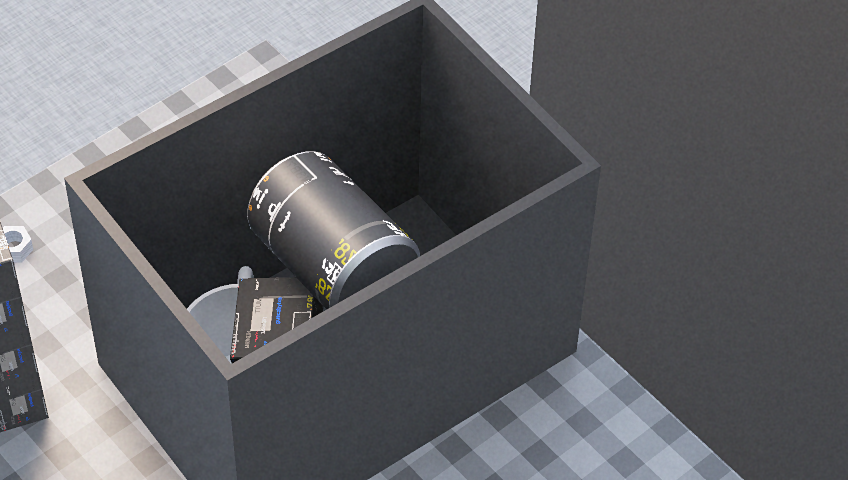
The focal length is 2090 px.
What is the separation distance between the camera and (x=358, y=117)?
5.083 ft

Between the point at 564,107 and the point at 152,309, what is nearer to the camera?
the point at 152,309

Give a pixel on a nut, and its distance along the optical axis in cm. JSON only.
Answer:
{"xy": [20, 237], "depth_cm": 163.6}

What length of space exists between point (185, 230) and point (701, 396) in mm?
868

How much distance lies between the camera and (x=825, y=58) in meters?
1.752

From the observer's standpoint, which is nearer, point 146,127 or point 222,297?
point 222,297

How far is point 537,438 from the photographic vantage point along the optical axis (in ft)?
5.050

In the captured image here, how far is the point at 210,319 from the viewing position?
152.5cm

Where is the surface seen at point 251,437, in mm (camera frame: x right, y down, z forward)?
(-113, 129, 1369)

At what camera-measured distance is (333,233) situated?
4.560 ft

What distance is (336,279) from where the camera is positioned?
1.378 m

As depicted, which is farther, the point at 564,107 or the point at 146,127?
the point at 564,107

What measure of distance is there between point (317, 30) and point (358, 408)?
1332 millimetres

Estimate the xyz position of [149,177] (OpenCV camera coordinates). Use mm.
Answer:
(-189, -43, 1441)

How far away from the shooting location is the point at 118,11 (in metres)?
2.718

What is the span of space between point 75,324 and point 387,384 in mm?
290

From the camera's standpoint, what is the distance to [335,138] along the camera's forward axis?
1549 millimetres

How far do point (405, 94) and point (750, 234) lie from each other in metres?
0.536
